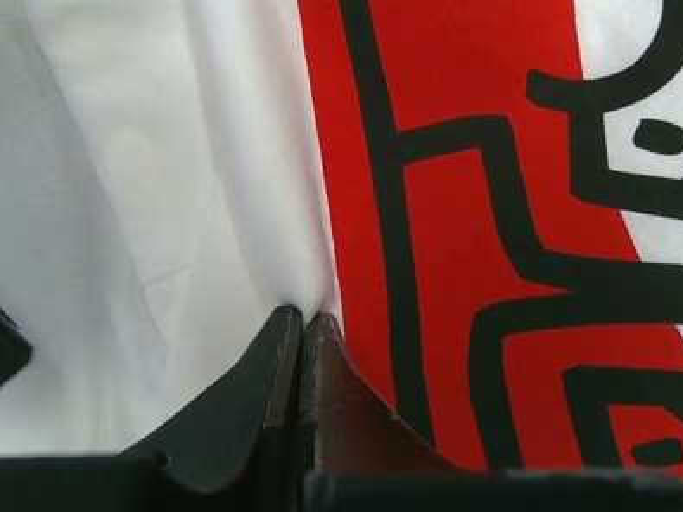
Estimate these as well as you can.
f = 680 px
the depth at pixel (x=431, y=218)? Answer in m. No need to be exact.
0.14 m
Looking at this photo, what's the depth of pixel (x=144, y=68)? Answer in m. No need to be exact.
0.16 m
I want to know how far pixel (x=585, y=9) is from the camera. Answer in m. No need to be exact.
0.13 m
